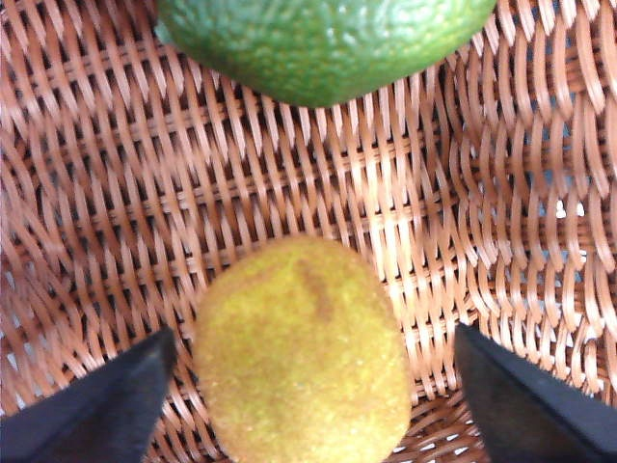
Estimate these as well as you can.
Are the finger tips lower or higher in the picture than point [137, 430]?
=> Higher
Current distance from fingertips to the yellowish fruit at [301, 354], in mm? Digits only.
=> 21
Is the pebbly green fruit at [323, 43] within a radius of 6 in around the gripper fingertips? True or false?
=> True
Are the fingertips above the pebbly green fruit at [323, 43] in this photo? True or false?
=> False
